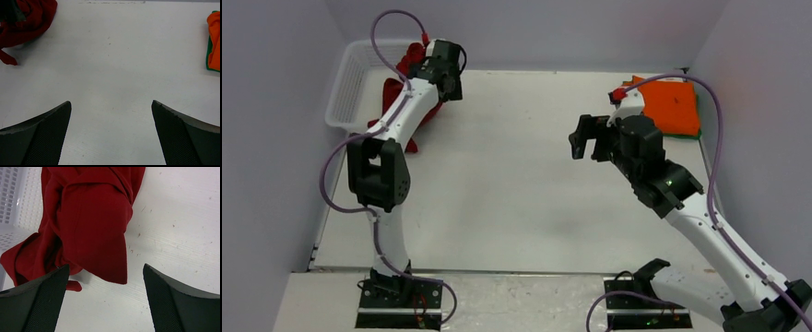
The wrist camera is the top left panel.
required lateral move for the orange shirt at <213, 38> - right
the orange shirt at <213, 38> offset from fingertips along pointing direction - 26.0 centimeters
